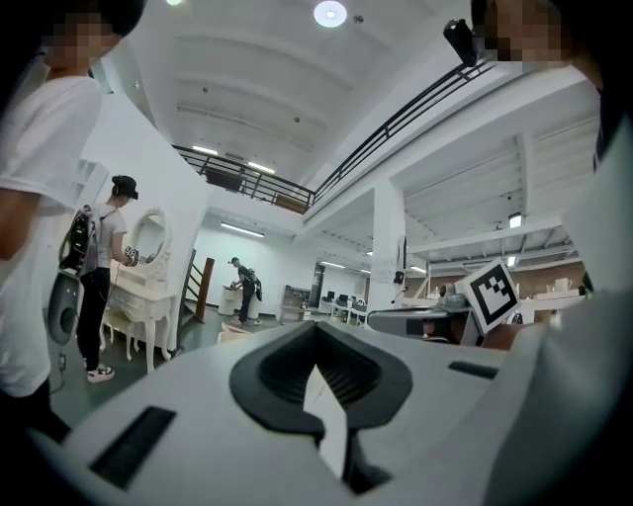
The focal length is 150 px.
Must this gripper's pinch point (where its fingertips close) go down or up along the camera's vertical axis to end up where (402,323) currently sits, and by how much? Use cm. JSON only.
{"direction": "down", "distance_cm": 4.5}

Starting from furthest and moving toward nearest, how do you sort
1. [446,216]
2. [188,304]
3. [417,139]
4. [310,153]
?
[310,153] > [188,304] > [446,216] > [417,139]

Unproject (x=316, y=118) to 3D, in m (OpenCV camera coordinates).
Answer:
(0.023, -4.236, 3.820)

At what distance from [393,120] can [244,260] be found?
4689 millimetres

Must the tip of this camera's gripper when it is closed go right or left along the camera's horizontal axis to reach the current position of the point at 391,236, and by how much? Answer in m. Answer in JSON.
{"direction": "right", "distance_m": 0.672}

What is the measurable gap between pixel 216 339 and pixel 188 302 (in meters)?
2.274

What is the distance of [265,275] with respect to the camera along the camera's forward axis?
4.369 metres

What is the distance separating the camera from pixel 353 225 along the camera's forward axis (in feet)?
10.909

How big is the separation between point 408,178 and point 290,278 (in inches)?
164.06

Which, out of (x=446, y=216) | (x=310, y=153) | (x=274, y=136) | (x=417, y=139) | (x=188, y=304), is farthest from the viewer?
(x=310, y=153)

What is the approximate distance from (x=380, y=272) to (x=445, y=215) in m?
2.102

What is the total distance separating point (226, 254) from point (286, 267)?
6.027 feet

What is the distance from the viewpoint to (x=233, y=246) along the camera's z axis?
158.95 inches

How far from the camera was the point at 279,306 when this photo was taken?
4.412m

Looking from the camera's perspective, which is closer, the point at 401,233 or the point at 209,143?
the point at 401,233

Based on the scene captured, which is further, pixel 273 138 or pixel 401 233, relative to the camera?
pixel 273 138

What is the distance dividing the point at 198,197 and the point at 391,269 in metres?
2.174

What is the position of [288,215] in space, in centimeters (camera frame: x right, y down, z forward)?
(-66.7, -86.0, 359.5)

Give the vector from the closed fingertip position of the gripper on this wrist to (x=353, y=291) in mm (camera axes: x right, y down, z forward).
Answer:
(1625, 1680, 6011)

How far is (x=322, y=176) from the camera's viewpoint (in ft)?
16.986

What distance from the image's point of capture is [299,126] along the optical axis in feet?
13.811

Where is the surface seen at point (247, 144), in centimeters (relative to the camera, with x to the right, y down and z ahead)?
(-277.6, -436.6, 506.1)

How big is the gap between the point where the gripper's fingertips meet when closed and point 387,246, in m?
1.314

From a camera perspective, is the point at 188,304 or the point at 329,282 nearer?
the point at 188,304

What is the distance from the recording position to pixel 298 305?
4592 mm

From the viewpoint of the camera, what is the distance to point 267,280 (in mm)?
4379

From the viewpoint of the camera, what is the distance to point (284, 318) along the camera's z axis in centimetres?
428.8
